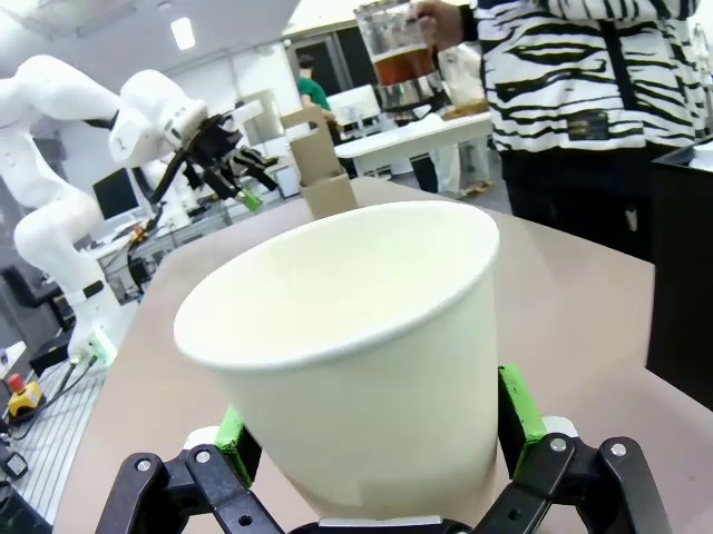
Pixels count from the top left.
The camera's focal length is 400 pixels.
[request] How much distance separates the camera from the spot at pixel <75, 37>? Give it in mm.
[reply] 2581 millimeters
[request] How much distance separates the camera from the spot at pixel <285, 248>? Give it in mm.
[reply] 148 millimeters
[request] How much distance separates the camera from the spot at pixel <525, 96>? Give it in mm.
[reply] 467 millimeters
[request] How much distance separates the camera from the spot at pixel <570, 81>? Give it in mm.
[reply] 403 millimeters
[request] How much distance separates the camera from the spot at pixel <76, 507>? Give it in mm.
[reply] 247 millimeters
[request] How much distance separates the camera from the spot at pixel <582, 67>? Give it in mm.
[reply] 384 millimeters
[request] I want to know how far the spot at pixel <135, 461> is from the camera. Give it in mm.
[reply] 91 millimeters
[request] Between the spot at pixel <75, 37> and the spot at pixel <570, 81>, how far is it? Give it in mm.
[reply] 4064 millimeters
